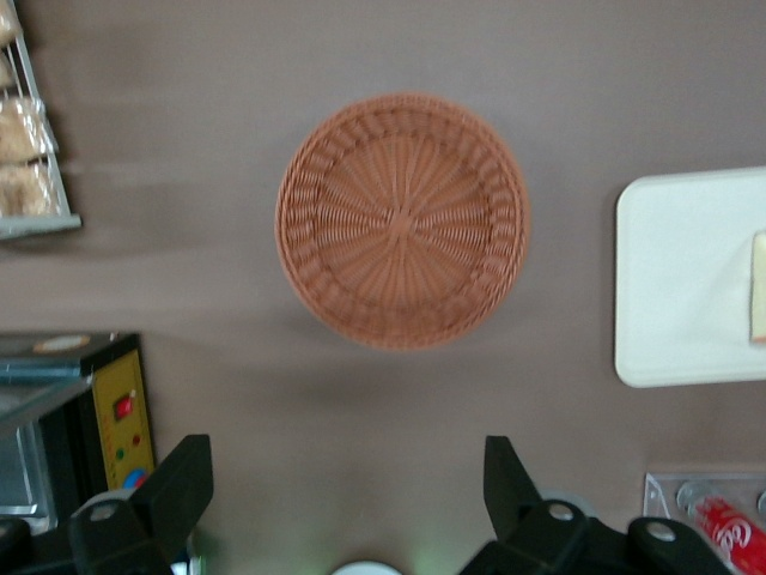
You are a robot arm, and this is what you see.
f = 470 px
Before grasping the empty basket seen at x=402, y=222, what lateral and vertical alignment move is needed (cm)?
Answer: right by 3.5 centimeters, then up by 7.1 centimeters
Advance the TCP 100 centimeters along its approach direction: would it remain short of the empty basket seen at x=402, y=222?
Answer: no
